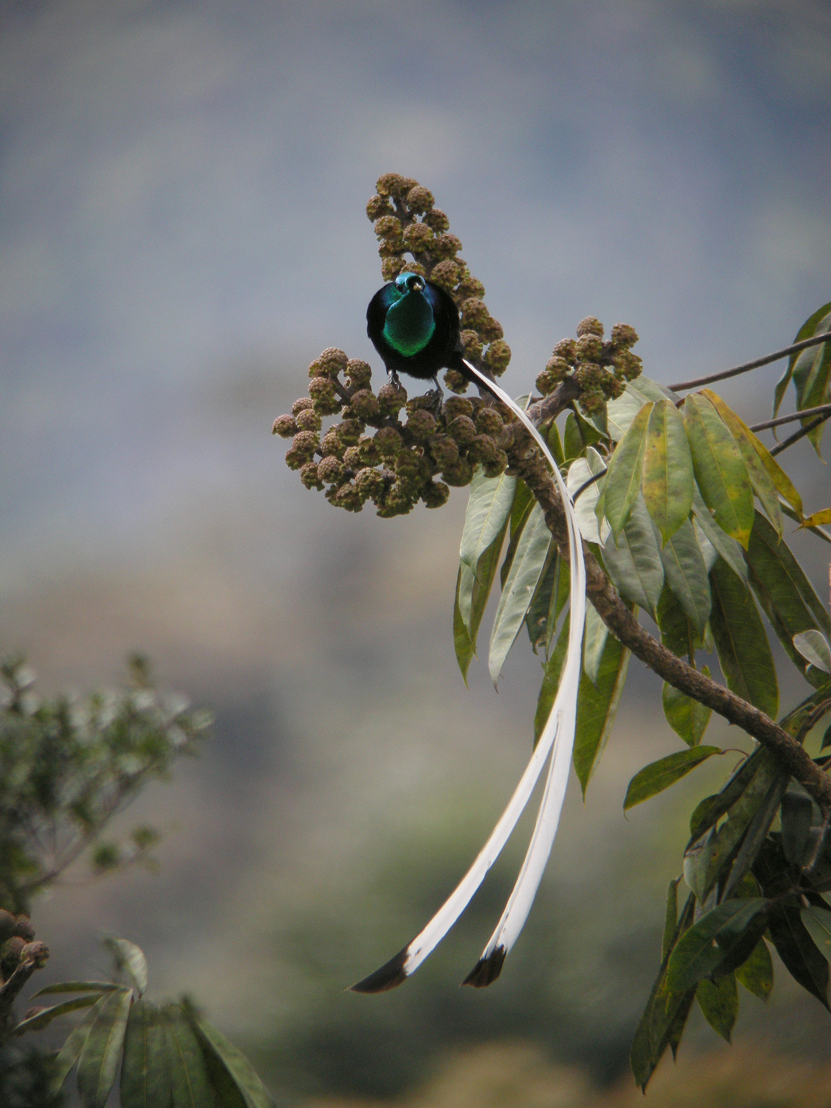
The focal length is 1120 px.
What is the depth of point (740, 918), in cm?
144.0
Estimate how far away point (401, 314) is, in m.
1.308
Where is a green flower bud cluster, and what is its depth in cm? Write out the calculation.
Location: (392, 440)
Edges: (275, 425), (505, 458)
Apparent size = √((505 − 275)² + (458 − 425)²) = 232 px
True size ≈ 27.5 cm
Depth = focal length × true size ÷ apparent size = 1120 × 27.5 ÷ 232 = 132.8 cm
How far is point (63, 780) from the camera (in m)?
1.279
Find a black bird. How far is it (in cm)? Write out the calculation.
Location: (419, 331)
Edges: (381, 288), (497, 397)
Apparent size = √((497 − 381)² + (397 − 288)²) = 159 px
True size ≈ 18.8 cm
Depth = focal length × true size ÷ apparent size = 1120 × 18.8 ÷ 159 = 132.4 cm
